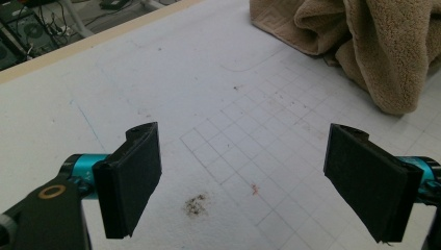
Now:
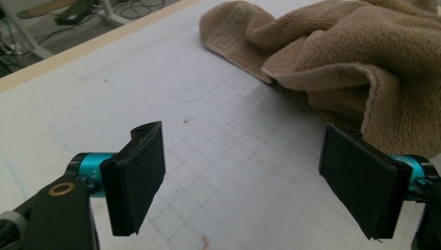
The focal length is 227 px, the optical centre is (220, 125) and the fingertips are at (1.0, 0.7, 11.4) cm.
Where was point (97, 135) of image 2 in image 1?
[154, 94]
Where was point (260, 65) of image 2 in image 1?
[309, 42]
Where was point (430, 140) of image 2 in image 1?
out of view
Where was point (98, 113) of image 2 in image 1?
[154, 76]
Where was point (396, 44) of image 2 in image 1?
out of view
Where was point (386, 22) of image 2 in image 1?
out of view
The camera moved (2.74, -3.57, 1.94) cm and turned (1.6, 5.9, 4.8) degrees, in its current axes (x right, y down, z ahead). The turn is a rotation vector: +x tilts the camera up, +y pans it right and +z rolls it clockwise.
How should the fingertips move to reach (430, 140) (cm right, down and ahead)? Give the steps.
Same point in image 1: out of view, so can't triangulate
Depth ≈ 19.1 cm
Right of the camera = (x − centre x) × depth / focal length = (430 − 220) × 19.1 / 227 = 17.7 cm
Down from the camera = (y − centre y) × depth / focal length = (140 − 125) × 19.1 / 227 = 1.3 cm
Offset = (right, down, depth) − fingertips = (17.7, 1.3, 19.1) − (1.0, 0.7, 11.4) = (16.7, 0.6, 7.7) cm
Between the fingers? no
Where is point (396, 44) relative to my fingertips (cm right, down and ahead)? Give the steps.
Same point in image 1: out of view, so can't triangulate
Depth ≈ 17.9 cm
Right of the camera ≈ 14.1 cm
Down from the camera ≈ -6.5 cm
Offset = (right, down, depth) − fingertips = (14.1, -6.5, 17.9) − (1.0, 0.7, 11.4) = (13.1, -7.2, 6.5) cm
Between the fingers? no
